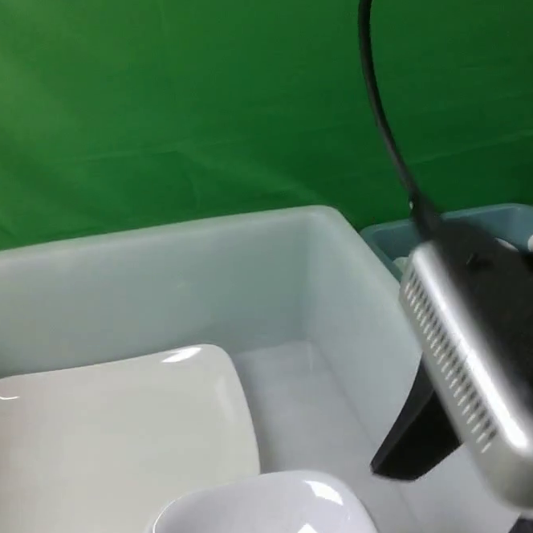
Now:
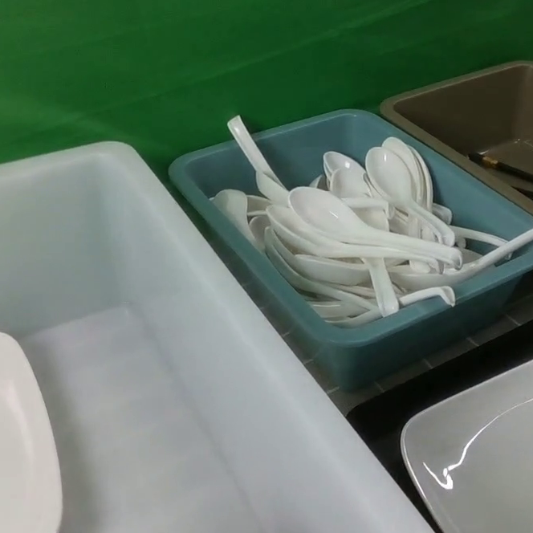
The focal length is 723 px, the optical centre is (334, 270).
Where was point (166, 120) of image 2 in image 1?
[363, 195]
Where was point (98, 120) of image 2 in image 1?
[311, 190]
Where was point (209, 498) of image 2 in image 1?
[373, 497]
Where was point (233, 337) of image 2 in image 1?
[415, 352]
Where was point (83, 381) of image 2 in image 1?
[274, 394]
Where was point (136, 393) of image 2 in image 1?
[316, 409]
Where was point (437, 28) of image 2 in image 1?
out of view
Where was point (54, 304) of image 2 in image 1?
[256, 332]
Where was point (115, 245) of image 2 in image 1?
[312, 288]
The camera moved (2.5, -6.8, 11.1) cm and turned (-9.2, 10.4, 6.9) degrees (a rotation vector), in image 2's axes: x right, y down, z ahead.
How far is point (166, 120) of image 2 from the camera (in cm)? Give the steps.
Match in image 1: (363, 195)
Lens distortion: small
Without the rotation = (363, 195) rotated by (9.2, -10.4, -6.9) degrees = (213, 78)
Parallax in x = 213 - 166 = 47 px
Pixels from centre = 213 - 334 = -121 px
Depth = (focal length × move right - pixels from centre × move ahead) / parallax = (723 × 2.5 - (-121) × 11.1) / 47 = (1807.5 - (-1343.1)) / 47 = 3150.6 / 47 = 67.0 cm
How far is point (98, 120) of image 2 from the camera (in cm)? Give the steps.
Match in image 1: (311, 190)
Lens distortion: small
Without the rotation = (311, 190) rotated by (9.2, -10.4, -6.9) degrees = (157, 78)
Parallax in x = 157 - 98 = 59 px
Pixels from centre = 157 - 334 = -177 px
Depth = (focal length × move right - pixels from centre × move ahead) / parallax = (723 × 2.5 - (-177) × 11.1) / 59 = (1807.5 - (-1964.7)) / 59 = 3772.2 / 59 = 63.9 cm
